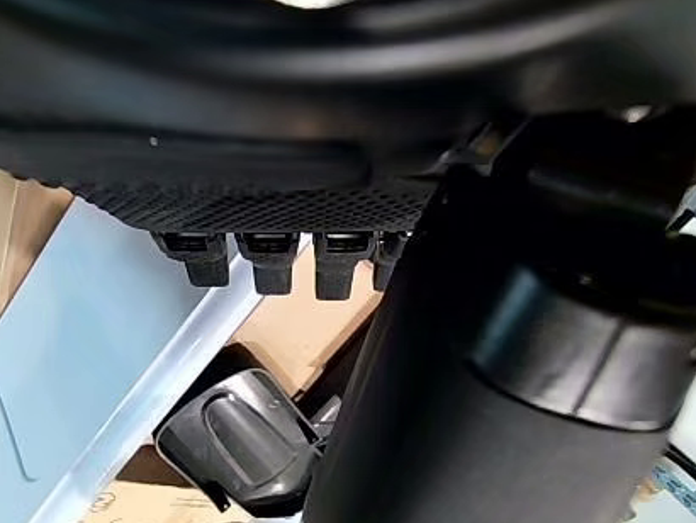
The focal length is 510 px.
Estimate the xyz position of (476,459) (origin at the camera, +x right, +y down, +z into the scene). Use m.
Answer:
(0.014, 0.022, 0.055)

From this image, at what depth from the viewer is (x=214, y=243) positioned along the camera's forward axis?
0.128 meters

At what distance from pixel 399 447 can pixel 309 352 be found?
489 millimetres

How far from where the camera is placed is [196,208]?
86 millimetres

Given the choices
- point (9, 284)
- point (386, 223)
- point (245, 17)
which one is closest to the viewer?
point (245, 17)

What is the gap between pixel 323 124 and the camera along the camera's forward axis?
0.051m

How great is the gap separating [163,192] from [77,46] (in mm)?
33

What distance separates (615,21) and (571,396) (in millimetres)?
32

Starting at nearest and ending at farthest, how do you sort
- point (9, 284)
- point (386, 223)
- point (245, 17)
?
point (245, 17) < point (386, 223) < point (9, 284)

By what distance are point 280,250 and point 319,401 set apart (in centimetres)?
46.7

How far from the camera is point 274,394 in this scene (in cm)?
50.3

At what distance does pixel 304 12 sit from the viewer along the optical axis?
44 mm

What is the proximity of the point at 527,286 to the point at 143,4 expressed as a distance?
0.041 m

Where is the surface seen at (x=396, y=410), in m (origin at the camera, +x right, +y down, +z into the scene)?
(0.006, 0.018, 0.060)

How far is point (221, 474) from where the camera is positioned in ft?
1.745

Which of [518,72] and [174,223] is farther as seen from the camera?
[174,223]

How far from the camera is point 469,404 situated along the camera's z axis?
5.4 centimetres

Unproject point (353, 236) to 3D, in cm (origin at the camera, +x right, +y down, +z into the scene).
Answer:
(0.1, -0.5, 12.3)

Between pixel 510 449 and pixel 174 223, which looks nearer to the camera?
pixel 510 449

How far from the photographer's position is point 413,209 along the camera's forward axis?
87 millimetres

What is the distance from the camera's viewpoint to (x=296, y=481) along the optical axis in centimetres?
58.7

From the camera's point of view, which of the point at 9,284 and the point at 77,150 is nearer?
the point at 77,150

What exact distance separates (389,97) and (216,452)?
1.737 ft
